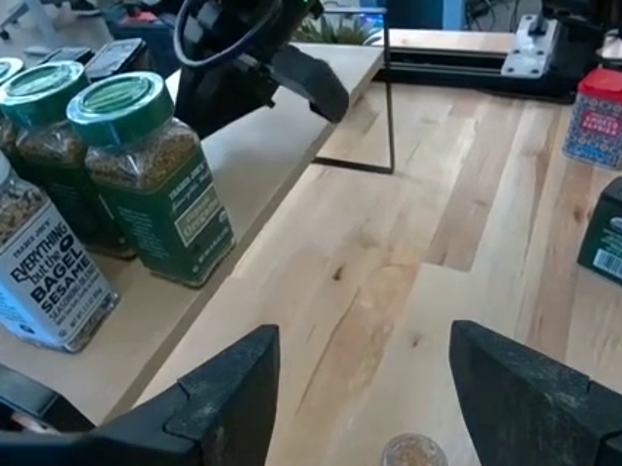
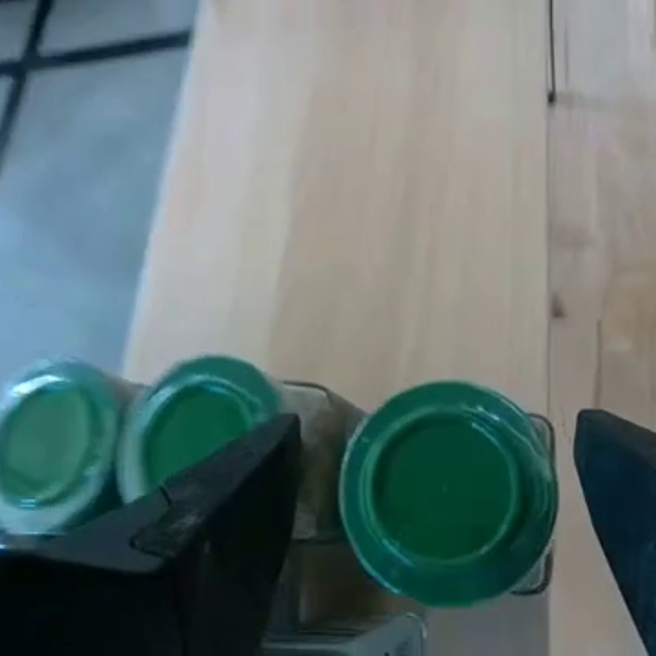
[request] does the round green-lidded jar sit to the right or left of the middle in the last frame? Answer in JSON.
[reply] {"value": "right"}
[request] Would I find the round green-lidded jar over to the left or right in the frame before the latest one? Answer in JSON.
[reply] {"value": "left"}
